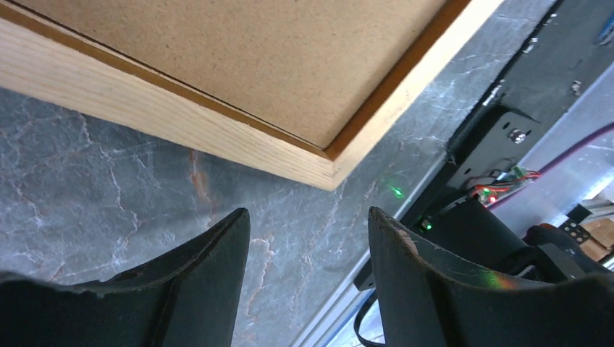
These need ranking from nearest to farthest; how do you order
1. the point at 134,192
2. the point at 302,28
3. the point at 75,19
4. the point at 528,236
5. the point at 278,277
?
the point at 75,19
the point at 302,28
the point at 134,192
the point at 278,277
the point at 528,236

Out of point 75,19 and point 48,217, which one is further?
point 48,217

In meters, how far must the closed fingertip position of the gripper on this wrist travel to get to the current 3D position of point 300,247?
0.071

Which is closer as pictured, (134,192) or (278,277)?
(134,192)

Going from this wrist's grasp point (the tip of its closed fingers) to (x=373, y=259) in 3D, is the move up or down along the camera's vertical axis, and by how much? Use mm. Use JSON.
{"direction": "down", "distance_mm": 19}

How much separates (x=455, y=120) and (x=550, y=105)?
0.100 meters

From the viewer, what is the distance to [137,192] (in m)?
0.124

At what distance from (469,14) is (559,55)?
13.0 centimetres

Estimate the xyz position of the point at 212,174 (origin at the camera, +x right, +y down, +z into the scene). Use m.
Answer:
(-0.043, 0.000, 0.136)

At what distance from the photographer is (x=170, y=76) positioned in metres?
0.093

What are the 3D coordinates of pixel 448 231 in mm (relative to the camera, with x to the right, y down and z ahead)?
(100, 42, 229)

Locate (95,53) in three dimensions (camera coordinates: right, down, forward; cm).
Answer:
(-5.3, -3.0, 7.6)

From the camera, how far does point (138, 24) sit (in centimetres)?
8.1

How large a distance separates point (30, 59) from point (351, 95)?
97 millimetres

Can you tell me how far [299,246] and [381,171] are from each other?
0.243 ft

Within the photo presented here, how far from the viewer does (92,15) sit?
0.076 m

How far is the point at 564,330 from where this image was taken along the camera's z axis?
38 mm

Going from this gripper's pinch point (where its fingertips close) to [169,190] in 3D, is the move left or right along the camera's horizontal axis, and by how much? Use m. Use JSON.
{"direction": "left", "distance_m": 0.058}

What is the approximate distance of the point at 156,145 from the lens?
11.5 cm

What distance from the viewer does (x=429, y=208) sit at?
0.240 meters

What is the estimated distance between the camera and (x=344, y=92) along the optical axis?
0.123 meters

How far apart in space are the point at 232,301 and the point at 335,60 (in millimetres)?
95

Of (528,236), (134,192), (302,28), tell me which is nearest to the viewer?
(302,28)

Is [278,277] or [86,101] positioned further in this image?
[278,277]

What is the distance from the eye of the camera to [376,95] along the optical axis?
5.02 inches

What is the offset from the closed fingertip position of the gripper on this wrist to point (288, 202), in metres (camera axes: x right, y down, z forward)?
(-0.011, -0.003, 0.025)
